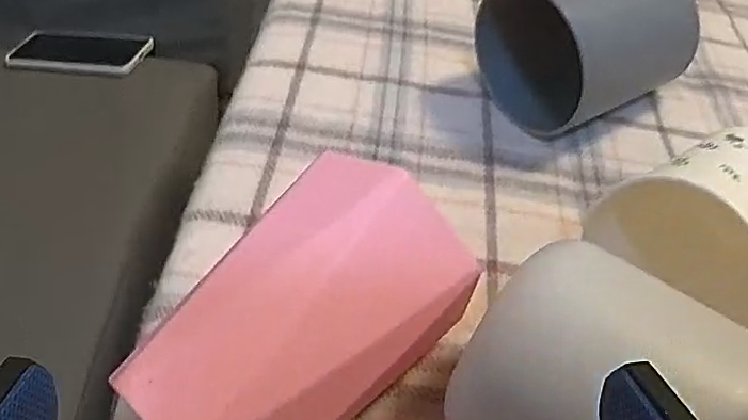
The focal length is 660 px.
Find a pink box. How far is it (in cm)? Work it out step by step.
Location: (350, 274)
Edges: (228, 253), (374, 398)
Span in the image = √((374 − 228)² + (398 − 253)²) = 206 px
True span ≈ 5.5 cm
Depth = focal length × true span / span in the image = 660 × 5.5 / 206 = 17.6 cm
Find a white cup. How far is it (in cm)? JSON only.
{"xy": [705, 221], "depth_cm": 17.5}
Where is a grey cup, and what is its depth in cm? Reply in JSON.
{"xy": [545, 81], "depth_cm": 30.0}
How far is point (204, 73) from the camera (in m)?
0.68
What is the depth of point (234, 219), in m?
0.26
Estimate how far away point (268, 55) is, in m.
0.34
